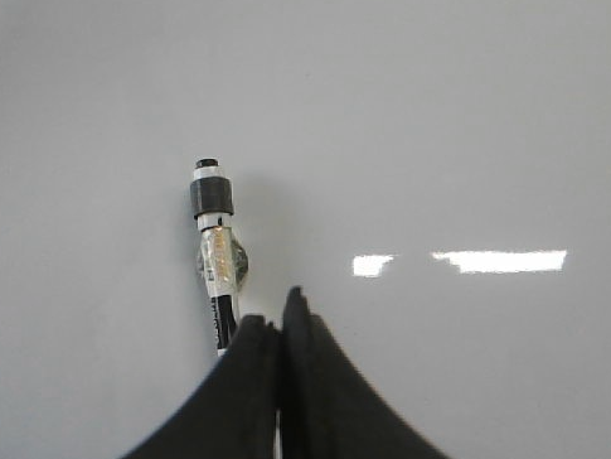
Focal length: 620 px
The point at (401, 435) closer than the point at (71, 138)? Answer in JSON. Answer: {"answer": true}
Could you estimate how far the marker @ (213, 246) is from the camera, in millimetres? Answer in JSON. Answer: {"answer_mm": 358}
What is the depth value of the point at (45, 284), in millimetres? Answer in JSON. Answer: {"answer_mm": 376}
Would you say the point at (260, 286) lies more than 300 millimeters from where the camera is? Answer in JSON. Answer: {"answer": true}
